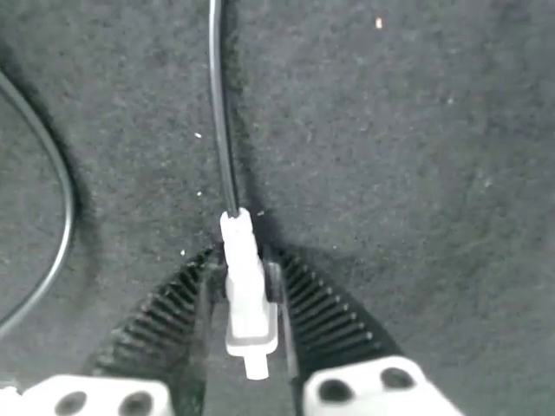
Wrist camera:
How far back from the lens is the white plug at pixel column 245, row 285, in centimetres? 11.2 centimetres
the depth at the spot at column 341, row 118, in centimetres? 9.8 centimetres
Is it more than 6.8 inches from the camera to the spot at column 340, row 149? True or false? false
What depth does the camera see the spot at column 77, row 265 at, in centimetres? 12.4 centimetres
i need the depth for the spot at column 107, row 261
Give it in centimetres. 12.3 centimetres
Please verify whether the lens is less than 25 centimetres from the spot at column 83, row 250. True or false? true
